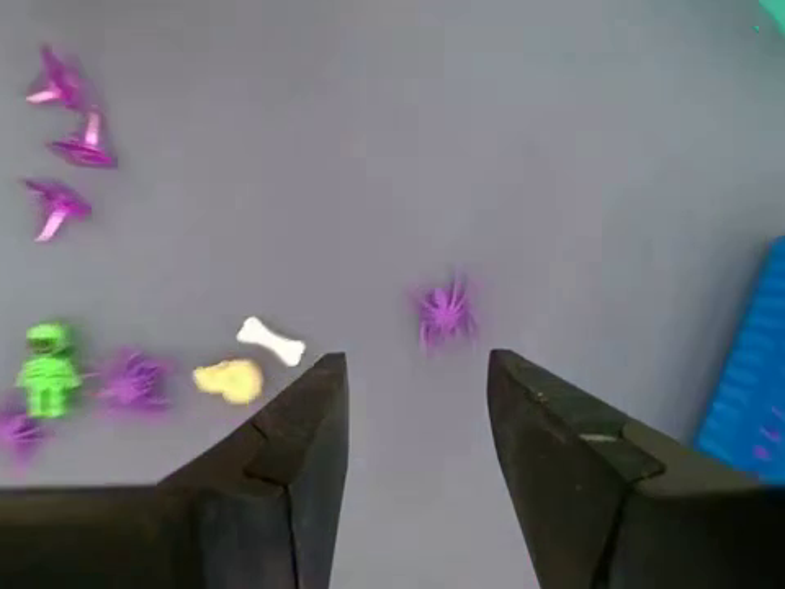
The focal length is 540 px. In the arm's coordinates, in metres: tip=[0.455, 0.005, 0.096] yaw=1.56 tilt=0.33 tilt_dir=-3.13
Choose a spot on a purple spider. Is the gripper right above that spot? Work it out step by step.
Purple spider: pixel (444, 308)
Going straight down, the gripper lands at: (398, 334)
Gap right in the picture ≈ 0.017 m
Gap up in the picture ≈ 0.010 m
Picture right, in the arm's axes = (cos(yaw), sin(yaw)) = (cos(1.56), sin(1.56)) = (0.011, 1.000)
Picture up, in the arm's axes = (-sin(yaw), cos(yaw)) = (-1.000, 0.011)
Move = gap right * picture right + gap up * picture up = 0.017 * (0.011, 1.000) + 0.010 * (-1.000, 0.011) = (-0.010, 0.017) m
New position = tip + move = (0.455, 0.005) + (-0.010, 0.017) = (0.445, 0.022) m
Length of the move = sqrt((-0.010)^2 + 0.017^2) = 0.01972 m
Lined up (within 0.02 m)? 0.01972 < 0.02, so yes
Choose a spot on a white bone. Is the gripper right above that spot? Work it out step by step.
White bone: pixel (255, 334)
Going straight down, the gripper lands at: (398, 334)
Gap right in the picture ≈ -0.053 m
Gap up in the picture ≈ 0.000 m
Picture right, in the arm's axes = (cos(yaw), sin(yaw)) = (cos(1.56), sin(1.56)) = (0.011, 1.000)
Picture up, in the arm's axes = (-sin(yaw), cos(yaw)) = (-1.000, 0.011)
Move = gap right * picture right + gap up * picture up = -0.053 * (0.011, 1.000) + 0.000 * (-1.000, 0.011) = (-0.001, -0.053) m
New position = tip + move = (0.455, 0.005) + (-0.001, -0.053) = (0.454, -0.048) m
Length of the move = sqrt((-0.001)^2 + (-0.053)^2) = 0.053 m
Lined up (within 0.02 m)? 0.053 >= 0.02, so no
